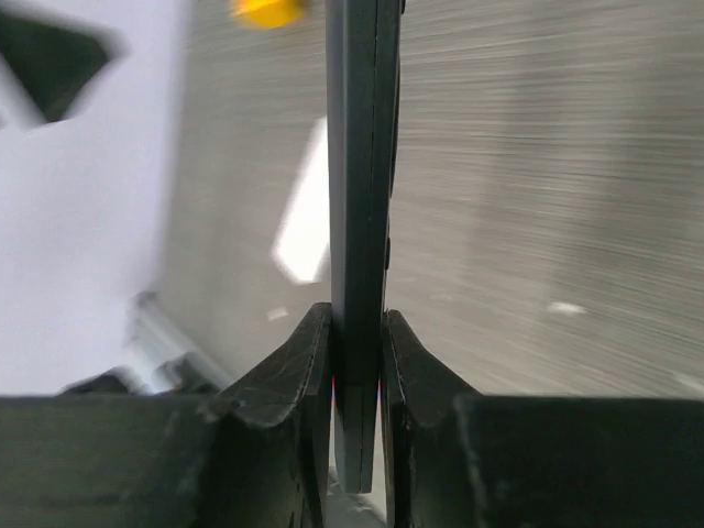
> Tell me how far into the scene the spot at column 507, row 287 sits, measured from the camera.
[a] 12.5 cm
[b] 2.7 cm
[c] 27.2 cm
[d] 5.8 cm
c
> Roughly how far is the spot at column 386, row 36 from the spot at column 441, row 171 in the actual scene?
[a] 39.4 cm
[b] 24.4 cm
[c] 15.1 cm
b
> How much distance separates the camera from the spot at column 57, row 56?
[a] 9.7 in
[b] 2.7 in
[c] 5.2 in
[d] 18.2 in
a
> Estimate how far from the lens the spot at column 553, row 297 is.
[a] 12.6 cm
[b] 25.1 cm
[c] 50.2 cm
b
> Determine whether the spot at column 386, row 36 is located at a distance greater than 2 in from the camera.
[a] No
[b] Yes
b
